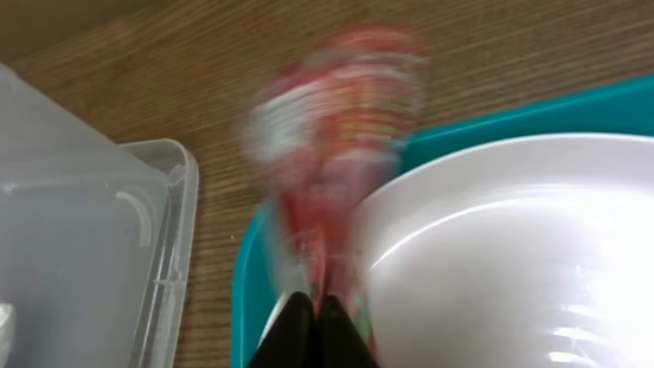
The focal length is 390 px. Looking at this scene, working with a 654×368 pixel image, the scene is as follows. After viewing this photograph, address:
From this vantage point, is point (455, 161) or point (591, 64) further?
point (591, 64)

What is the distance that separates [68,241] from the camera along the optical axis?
7.54 inches

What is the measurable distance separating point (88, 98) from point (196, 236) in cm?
14.9

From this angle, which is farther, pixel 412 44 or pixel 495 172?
pixel 412 44

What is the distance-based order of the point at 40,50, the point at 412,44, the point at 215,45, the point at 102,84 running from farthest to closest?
the point at 40,50, the point at 102,84, the point at 215,45, the point at 412,44

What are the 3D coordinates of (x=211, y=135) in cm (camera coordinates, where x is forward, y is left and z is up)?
(20.3, 6.2, 2.6)

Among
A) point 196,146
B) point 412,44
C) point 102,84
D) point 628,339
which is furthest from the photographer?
point 102,84

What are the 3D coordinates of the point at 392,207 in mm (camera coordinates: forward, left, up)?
(133, -22, -8)

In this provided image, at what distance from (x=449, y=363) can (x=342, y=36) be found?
0.15 metres

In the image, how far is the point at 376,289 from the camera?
0.14 metres

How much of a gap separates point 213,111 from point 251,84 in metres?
0.03

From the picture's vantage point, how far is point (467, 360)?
0.401 feet

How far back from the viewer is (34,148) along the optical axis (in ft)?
0.40

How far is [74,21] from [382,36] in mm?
243

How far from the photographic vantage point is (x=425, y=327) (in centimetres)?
12.9

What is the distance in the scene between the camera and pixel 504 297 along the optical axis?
0.12m

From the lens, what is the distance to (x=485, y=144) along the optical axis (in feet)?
0.41

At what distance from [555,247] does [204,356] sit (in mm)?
139

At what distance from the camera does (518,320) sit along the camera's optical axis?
0.12m

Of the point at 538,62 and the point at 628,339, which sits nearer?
the point at 628,339

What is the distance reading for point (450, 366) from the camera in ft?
0.40

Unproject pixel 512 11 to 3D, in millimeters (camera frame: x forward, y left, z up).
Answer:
(168, -81, 76)

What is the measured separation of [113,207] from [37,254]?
0.04 metres
